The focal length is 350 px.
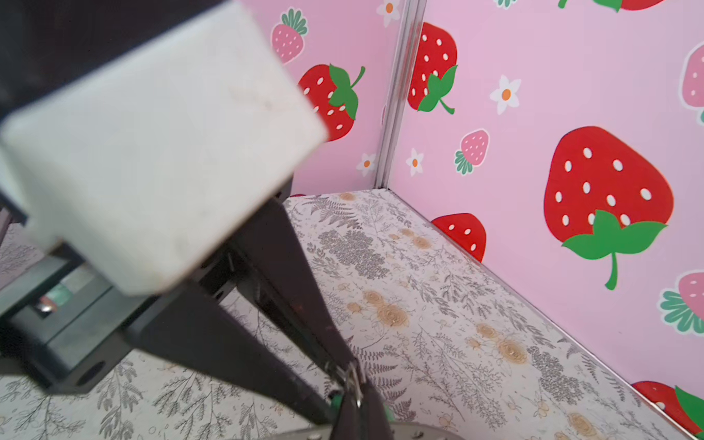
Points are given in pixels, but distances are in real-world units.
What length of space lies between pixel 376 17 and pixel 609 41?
1.470ft

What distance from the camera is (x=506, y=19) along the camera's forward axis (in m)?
0.60

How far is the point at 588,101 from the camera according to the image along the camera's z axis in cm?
50.1

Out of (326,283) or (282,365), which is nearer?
(282,365)

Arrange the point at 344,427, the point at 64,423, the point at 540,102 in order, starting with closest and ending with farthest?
1. the point at 344,427
2. the point at 64,423
3. the point at 540,102

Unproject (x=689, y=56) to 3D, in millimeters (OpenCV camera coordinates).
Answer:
(406, -185, 401)

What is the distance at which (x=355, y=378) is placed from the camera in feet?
0.39

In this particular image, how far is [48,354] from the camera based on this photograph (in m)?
0.09

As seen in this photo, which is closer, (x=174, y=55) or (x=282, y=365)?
(x=174, y=55)

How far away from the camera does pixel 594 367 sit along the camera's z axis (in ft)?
1.57

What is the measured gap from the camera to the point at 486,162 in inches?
26.04

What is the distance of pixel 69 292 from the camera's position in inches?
3.67

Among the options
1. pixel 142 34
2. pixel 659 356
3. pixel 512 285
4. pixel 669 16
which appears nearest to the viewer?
pixel 142 34

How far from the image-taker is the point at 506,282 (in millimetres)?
649

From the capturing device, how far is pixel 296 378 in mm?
111

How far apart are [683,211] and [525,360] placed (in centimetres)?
26.5

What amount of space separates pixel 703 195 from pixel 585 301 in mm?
203

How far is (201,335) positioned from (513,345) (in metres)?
0.50

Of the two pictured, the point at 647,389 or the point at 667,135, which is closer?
the point at 667,135

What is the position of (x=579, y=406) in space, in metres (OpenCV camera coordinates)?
(0.282, 0.215, 0.421)

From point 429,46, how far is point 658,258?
562mm

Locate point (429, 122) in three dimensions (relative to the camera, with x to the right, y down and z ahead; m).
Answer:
(0.178, -0.207, 0.780)

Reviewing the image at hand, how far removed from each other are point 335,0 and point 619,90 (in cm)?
52.1
